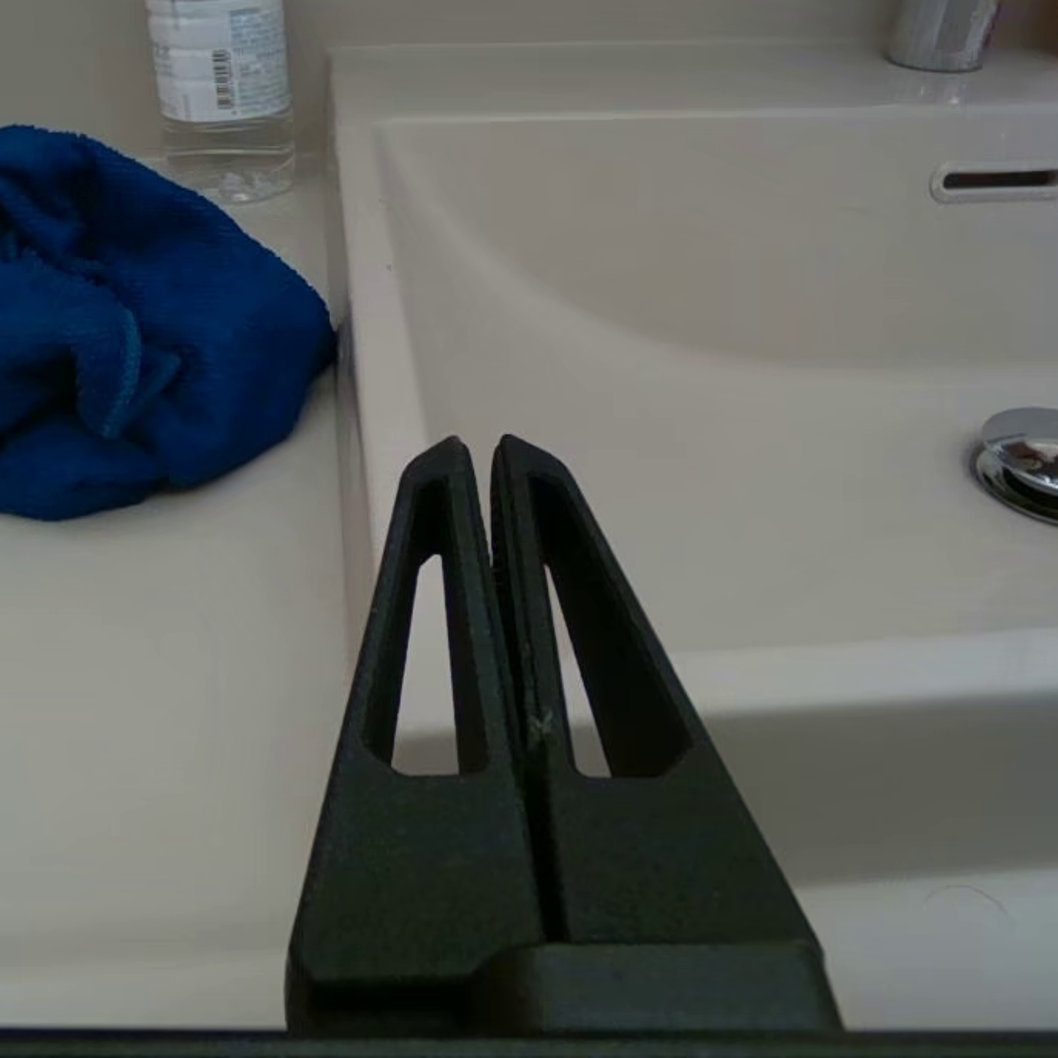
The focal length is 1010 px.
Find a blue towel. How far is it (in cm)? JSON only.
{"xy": [107, 344], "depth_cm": 26.2}
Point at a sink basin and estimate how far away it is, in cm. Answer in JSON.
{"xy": [736, 259], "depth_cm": 47.5}
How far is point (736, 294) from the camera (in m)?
0.481
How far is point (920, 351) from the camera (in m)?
0.496
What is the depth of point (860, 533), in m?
0.403
